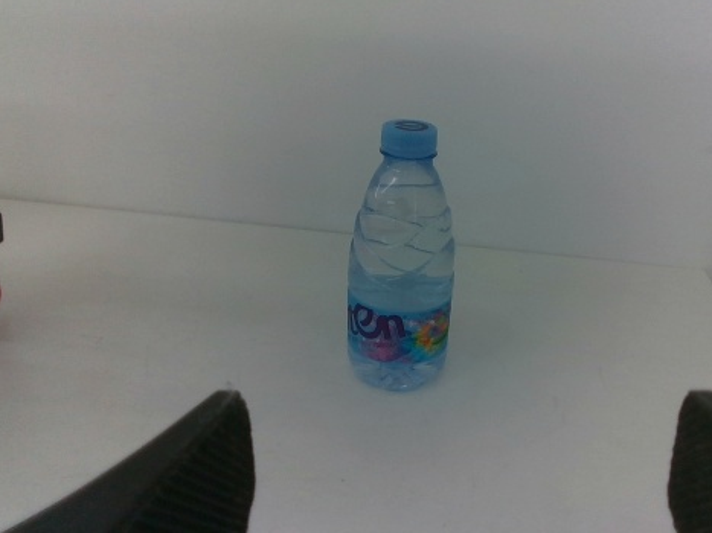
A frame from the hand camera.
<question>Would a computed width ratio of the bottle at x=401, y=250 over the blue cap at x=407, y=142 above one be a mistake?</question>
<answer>No</answer>
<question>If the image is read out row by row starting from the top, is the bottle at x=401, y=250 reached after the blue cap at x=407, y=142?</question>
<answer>Yes</answer>
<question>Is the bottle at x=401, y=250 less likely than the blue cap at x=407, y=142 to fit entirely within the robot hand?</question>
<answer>Yes</answer>
